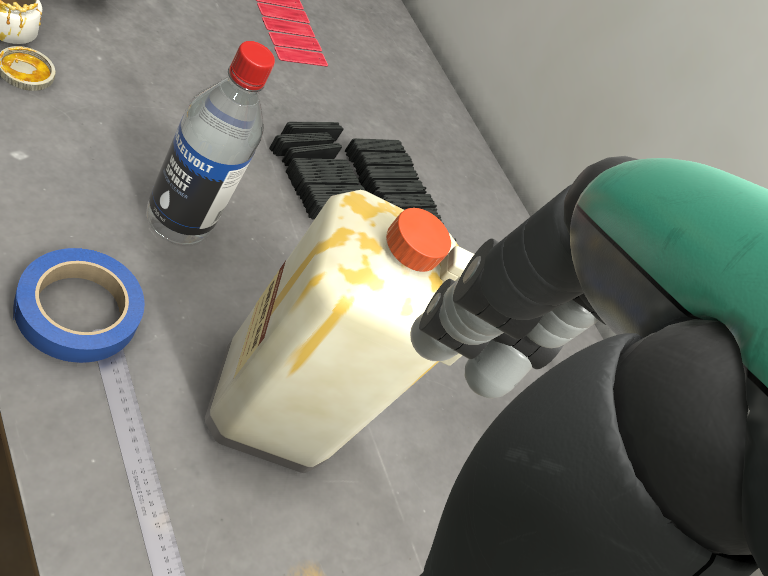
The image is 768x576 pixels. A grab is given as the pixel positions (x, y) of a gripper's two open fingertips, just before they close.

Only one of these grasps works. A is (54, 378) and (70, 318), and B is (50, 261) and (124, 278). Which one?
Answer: A

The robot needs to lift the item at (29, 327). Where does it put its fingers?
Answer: [[105, 316], [148, 329]]

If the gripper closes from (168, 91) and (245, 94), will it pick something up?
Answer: No

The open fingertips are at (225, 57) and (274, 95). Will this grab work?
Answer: Yes

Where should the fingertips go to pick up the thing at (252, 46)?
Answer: [[217, 64], [274, 94]]

